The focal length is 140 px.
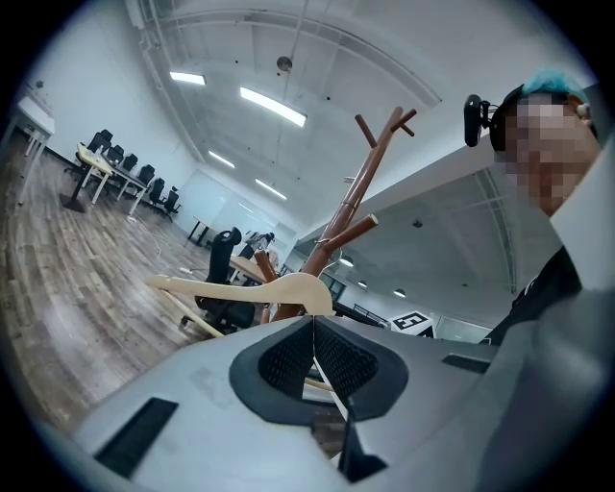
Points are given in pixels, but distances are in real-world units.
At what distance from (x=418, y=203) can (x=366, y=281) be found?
421.0 cm

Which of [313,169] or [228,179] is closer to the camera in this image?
[313,169]

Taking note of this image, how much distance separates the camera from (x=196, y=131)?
342.5 centimetres

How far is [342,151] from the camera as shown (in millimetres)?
2670

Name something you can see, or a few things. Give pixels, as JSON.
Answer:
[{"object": "hanger", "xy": [241, 291]}]

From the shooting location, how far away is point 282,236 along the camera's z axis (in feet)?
17.906

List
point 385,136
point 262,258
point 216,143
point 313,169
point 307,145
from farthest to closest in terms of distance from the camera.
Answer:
point 216,143 → point 313,169 → point 307,145 → point 385,136 → point 262,258

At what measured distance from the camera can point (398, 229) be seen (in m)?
3.342

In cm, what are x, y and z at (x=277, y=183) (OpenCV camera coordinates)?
(-127.3, -251.4, 549.2)

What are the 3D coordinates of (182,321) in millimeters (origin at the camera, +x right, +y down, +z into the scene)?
(-1234, 742, 1047)

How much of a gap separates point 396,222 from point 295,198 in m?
3.937

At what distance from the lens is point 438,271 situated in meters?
3.549

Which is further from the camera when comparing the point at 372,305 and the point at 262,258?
the point at 372,305

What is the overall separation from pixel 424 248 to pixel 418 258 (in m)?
0.584

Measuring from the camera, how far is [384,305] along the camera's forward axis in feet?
18.426

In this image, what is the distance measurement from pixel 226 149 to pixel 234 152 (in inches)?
18.41

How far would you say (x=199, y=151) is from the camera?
4186 mm

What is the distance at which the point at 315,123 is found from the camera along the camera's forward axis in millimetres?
2341
